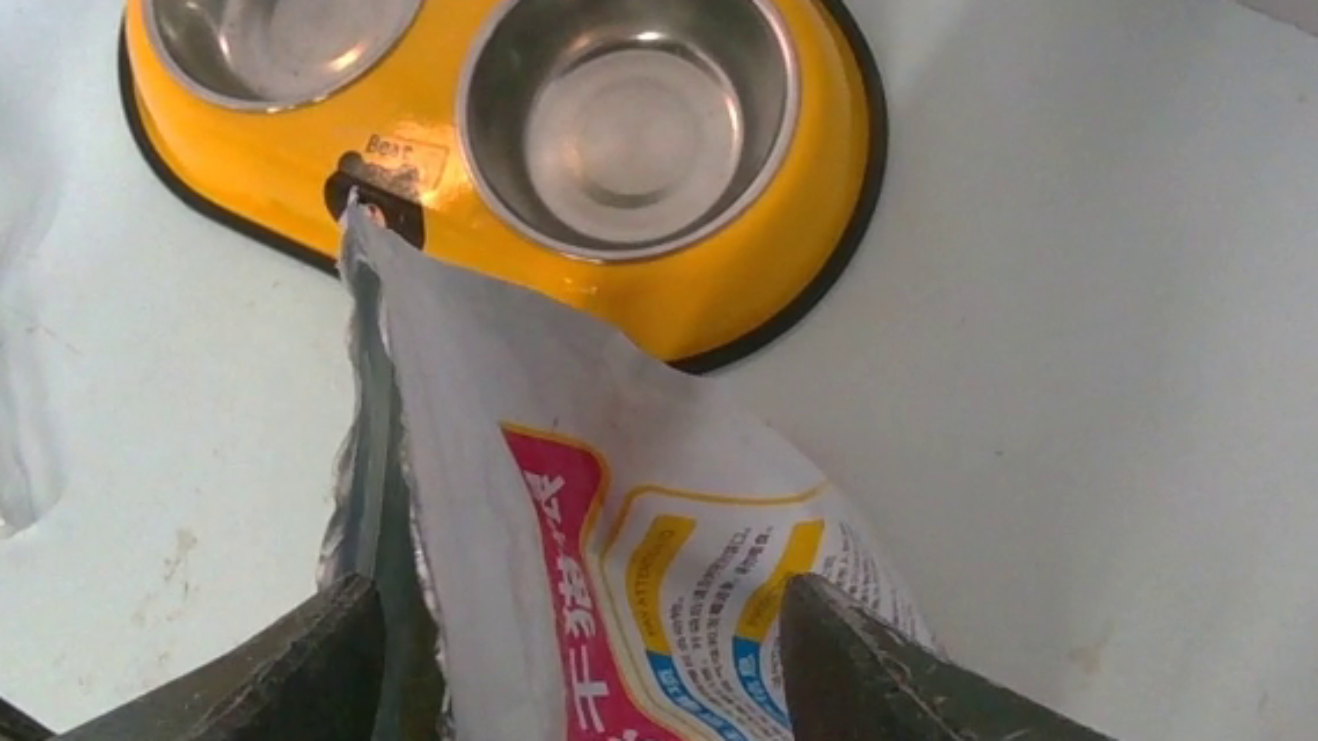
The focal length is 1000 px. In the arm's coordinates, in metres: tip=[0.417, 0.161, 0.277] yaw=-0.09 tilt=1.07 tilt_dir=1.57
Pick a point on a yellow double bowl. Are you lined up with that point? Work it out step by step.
Yellow double bowl: pixel (575, 86)
Where the gripper would land if lowered straight down: (633, 609)
Offset right in the image ≈ -0.046 m
Offset up in the image ≈ 0.239 m
Image right, in the arm's axes = (cos(yaw), sin(yaw)) = (cos(-0.09), sin(-0.09)) = (0.996, -0.090)
Image up, in the arm's axes = (-sin(yaw), cos(yaw)) = (0.090, 0.996)
Move = offset right · image right + offset up · image up = -0.046 · (0.996, -0.090) + 0.239 · (0.090, 0.996) = (-0.024, 0.242) m
Target = tip + move = (0.417, 0.161) + (-0.024, 0.242) = (0.393, 0.403) m
Distance to move = √((-0.024)² + 0.242²) = 0.243 m
Lined up (within 0.02 m)? 0.243 ≥ 0.02, so no
